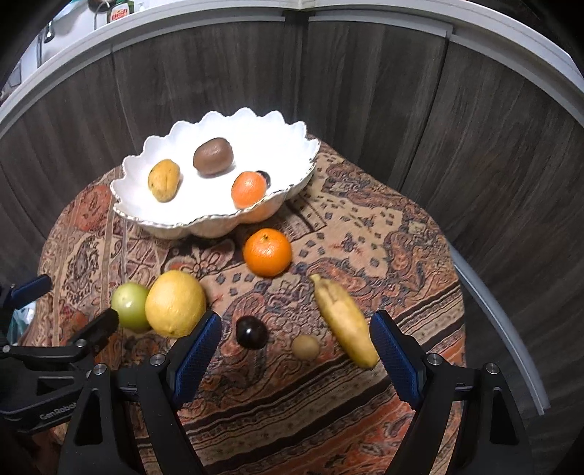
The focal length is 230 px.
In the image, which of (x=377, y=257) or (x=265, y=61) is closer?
(x=377, y=257)

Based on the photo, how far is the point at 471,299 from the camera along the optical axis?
0.305m

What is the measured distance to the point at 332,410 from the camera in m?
0.149

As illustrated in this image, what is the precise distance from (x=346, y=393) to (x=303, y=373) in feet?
0.136

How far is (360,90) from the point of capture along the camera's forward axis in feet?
1.105

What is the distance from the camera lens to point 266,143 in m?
0.336

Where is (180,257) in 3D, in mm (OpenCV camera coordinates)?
(-129, 7, 229)

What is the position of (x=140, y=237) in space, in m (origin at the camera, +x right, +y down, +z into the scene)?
(-0.203, -0.018, 0.245)

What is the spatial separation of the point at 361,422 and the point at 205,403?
0.426 feet

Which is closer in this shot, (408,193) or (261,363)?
(261,363)

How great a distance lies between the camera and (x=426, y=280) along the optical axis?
0.228m

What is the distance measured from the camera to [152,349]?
6.57 inches

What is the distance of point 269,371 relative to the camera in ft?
0.554

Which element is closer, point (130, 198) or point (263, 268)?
point (263, 268)

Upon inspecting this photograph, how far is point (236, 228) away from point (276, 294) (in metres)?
0.097

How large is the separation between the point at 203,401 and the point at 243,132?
1.268ft

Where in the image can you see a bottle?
(118, 13)

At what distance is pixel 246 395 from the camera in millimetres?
154
